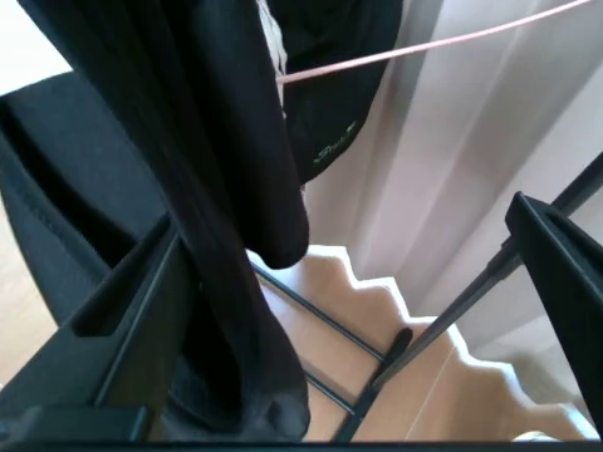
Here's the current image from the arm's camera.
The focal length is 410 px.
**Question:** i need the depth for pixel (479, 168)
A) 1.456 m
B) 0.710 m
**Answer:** B

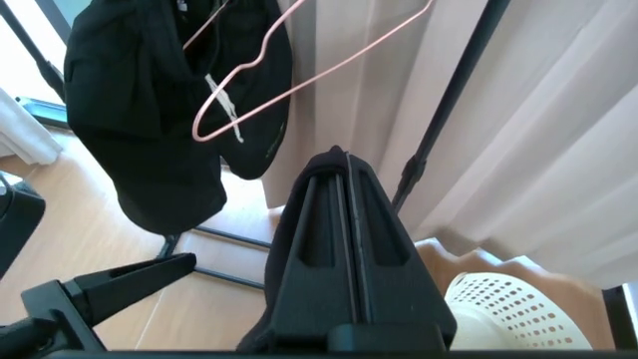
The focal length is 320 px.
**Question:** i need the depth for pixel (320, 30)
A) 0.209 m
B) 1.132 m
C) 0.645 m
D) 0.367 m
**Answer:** C

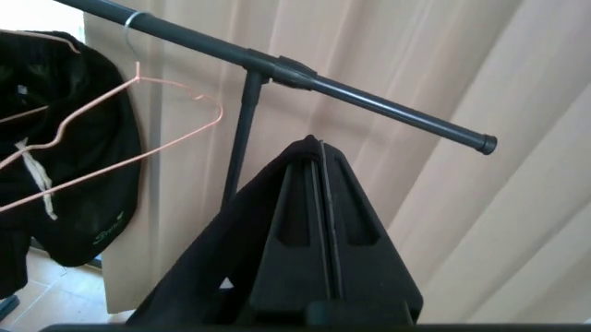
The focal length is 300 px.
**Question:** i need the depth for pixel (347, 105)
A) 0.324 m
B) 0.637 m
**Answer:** B

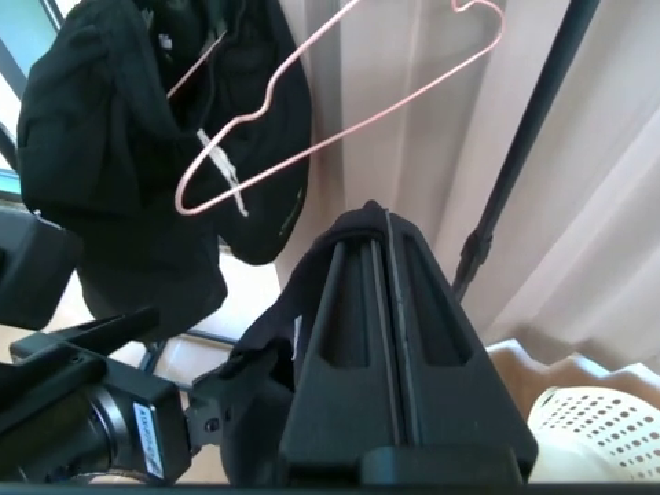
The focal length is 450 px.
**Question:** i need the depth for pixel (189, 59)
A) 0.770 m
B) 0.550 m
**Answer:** B

